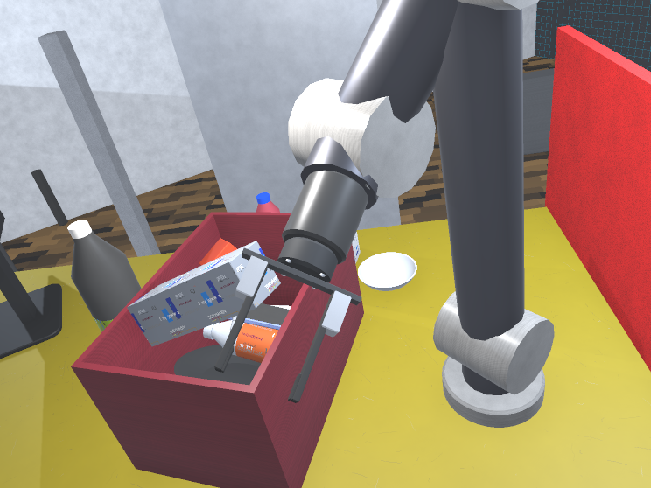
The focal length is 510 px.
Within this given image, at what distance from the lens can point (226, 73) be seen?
1796 millimetres

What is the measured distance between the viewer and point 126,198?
6.582 ft

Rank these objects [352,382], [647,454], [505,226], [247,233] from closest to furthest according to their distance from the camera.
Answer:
[505,226]
[647,454]
[352,382]
[247,233]

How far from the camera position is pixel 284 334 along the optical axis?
621 mm

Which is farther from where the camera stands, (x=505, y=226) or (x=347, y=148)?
(x=505, y=226)

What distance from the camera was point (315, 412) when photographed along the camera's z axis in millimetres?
728

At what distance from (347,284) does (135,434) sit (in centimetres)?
39.2

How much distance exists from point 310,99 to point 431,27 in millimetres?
153

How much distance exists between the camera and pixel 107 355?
0.68m

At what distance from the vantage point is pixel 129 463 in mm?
764

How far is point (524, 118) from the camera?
104.68 inches

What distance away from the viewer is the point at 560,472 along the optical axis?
0.64 m

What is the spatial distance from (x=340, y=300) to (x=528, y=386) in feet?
1.29

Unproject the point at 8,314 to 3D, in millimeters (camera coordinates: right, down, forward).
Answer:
(-724, 161, 1151)

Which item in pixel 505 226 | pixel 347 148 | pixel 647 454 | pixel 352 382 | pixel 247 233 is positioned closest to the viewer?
pixel 347 148

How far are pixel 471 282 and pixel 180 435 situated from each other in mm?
415

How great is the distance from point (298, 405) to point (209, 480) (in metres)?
0.17

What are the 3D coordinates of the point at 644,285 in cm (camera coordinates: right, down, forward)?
(45.5, 5.9, 73.4)

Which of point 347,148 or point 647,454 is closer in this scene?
point 347,148

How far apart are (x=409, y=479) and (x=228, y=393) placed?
28.1cm

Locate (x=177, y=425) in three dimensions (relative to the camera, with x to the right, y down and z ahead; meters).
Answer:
(-0.188, 0.230, 0.641)

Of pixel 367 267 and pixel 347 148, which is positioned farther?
pixel 367 267

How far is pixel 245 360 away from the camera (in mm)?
836
